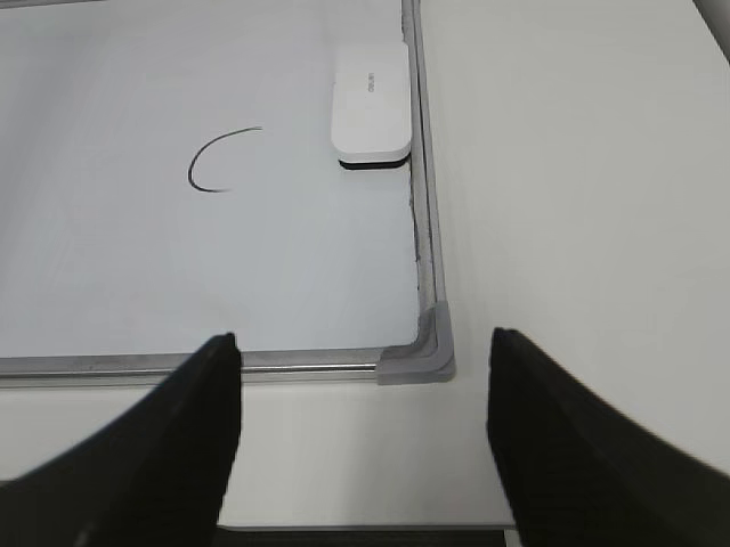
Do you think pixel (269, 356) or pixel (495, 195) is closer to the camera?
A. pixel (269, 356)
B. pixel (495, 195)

A

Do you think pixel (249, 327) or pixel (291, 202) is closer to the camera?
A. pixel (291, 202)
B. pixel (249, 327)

B

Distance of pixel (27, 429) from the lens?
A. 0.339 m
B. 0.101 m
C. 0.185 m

A

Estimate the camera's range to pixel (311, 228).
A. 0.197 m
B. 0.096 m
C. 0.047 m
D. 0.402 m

D

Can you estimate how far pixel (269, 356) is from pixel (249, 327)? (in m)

0.027 m

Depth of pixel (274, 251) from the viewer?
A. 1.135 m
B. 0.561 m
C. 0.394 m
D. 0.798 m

C

